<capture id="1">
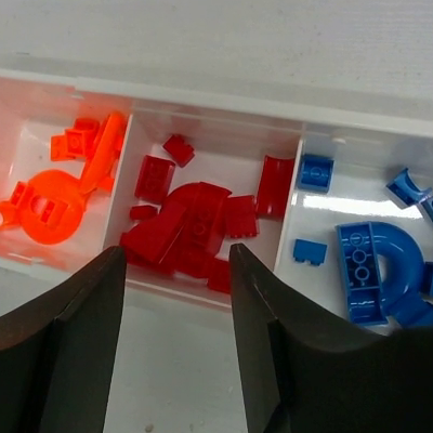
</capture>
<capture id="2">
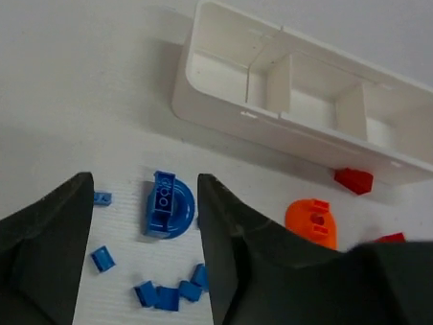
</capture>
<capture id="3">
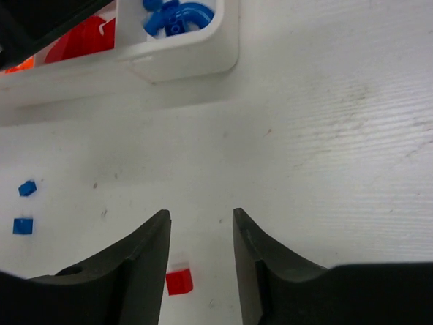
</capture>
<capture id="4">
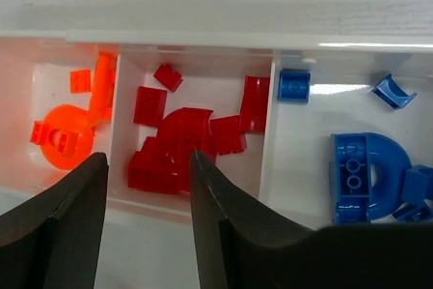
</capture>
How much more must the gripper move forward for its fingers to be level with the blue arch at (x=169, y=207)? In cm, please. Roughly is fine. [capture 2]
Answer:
6 centimeters
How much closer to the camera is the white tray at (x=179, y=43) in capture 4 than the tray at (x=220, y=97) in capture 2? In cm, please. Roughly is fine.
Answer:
11 centimeters
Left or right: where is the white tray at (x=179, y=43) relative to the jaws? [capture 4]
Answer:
right
